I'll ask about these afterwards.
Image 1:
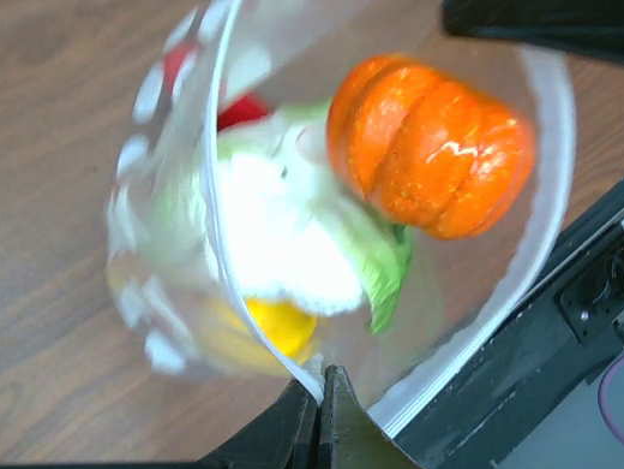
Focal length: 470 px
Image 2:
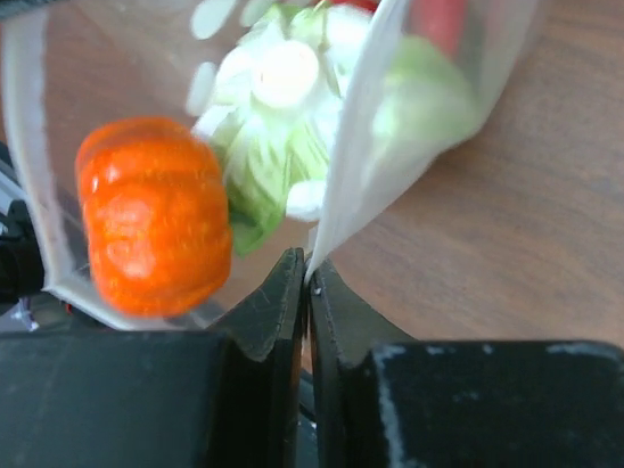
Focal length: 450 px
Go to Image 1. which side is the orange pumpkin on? right
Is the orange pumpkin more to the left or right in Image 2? left
